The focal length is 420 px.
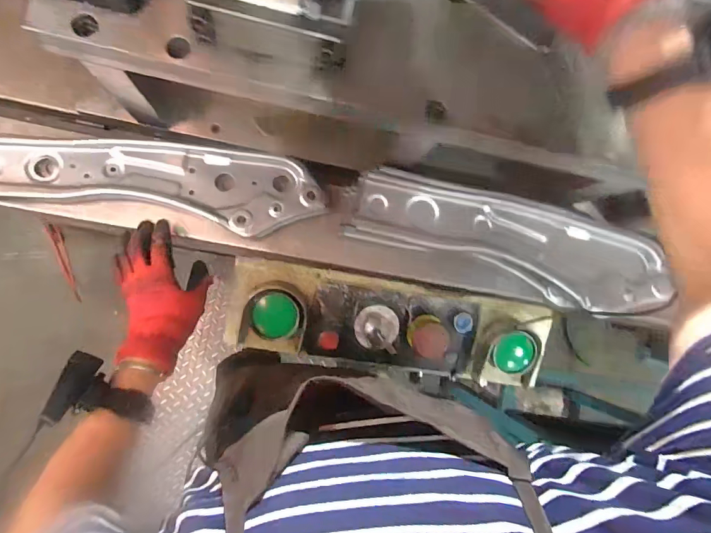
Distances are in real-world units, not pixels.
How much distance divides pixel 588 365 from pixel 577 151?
161.9cm

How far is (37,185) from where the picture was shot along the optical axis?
0.538m

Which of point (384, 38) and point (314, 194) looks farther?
point (314, 194)

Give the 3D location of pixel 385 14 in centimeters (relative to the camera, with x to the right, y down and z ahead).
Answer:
(2.8, -23.7, 39.3)

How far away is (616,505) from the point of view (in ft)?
0.719

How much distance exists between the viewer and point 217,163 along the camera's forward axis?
1.869ft

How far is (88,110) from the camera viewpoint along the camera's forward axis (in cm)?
55.4

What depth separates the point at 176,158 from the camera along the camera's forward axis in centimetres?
56.0

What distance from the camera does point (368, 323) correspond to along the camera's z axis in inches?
24.94

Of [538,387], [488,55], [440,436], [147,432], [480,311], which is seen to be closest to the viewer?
[440,436]

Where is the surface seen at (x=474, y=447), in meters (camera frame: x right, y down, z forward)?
(0.077, 0.116, 0.273)

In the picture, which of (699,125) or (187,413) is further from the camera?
(187,413)

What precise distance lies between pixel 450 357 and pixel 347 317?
0.180 meters

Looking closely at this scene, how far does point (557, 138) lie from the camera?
44.2 centimetres

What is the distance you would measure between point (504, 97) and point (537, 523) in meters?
0.368

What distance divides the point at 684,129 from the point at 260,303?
54.3 centimetres

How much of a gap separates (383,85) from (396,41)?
1.66 inches

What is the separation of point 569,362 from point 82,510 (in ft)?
6.273

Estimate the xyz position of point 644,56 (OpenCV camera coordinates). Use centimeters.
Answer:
(20.7, -15.1, 30.3)

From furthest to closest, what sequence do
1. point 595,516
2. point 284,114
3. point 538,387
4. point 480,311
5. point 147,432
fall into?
point 538,387
point 147,432
point 480,311
point 284,114
point 595,516

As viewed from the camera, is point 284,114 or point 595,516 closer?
point 595,516

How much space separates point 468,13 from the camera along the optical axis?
1.271 feet

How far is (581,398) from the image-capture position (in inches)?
69.86
